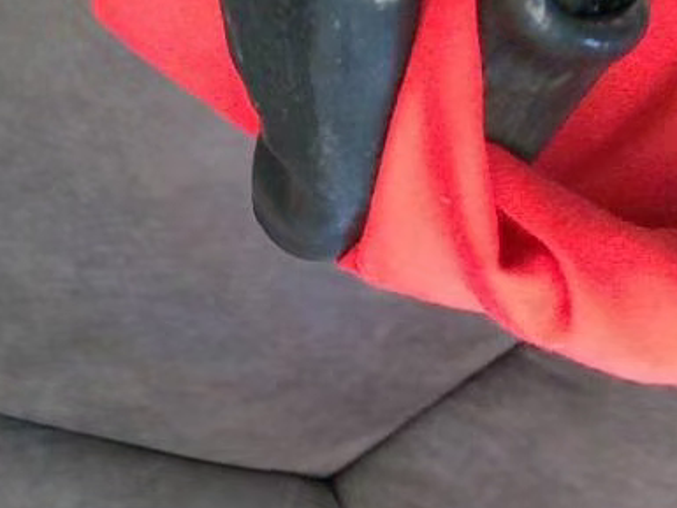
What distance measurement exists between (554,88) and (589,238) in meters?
0.014

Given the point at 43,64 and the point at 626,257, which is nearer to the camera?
the point at 626,257

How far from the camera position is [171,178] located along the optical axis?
0.411m

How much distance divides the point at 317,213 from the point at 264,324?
0.436 meters

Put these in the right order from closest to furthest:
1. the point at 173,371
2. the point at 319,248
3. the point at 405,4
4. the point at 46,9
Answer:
1. the point at 405,4
2. the point at 319,248
3. the point at 46,9
4. the point at 173,371

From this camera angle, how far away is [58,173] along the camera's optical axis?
0.403 metres

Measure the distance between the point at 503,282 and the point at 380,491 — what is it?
0.660 meters

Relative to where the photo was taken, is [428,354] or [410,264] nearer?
[410,264]

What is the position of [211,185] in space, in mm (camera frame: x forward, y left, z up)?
(416, 74, 39)

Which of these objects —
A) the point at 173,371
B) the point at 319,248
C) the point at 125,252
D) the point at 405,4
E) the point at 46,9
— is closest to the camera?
the point at 405,4

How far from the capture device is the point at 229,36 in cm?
6.3

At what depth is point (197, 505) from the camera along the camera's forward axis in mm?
609

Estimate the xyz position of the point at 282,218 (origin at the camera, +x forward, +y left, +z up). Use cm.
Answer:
(8.2, 0.6, 0.4)

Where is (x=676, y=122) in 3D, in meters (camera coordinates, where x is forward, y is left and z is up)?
(0.098, -0.049, 0.019)

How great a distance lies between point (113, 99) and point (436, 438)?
1.362 feet

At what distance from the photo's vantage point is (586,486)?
564 mm

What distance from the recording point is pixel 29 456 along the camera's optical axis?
559mm

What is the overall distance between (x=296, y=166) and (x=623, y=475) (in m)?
0.566

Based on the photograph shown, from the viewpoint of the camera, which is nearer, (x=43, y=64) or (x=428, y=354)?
(x=43, y=64)

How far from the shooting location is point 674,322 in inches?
2.37

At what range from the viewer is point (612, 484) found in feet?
1.818

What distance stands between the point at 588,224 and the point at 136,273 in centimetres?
42.3

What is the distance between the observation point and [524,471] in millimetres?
585
